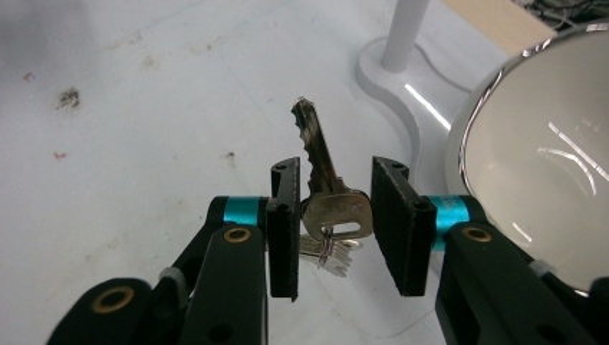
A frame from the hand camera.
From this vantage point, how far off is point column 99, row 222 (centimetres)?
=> That's 22.3 centimetres.
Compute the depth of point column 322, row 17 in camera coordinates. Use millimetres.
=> The depth is 294 millimetres.
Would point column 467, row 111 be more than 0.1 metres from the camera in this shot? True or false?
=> true
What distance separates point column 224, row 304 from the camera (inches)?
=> 2.0 inches or so.
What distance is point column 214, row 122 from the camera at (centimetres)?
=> 25.3 centimetres.
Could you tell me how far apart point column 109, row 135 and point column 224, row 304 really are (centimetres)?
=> About 25.4 centimetres, straight-line.
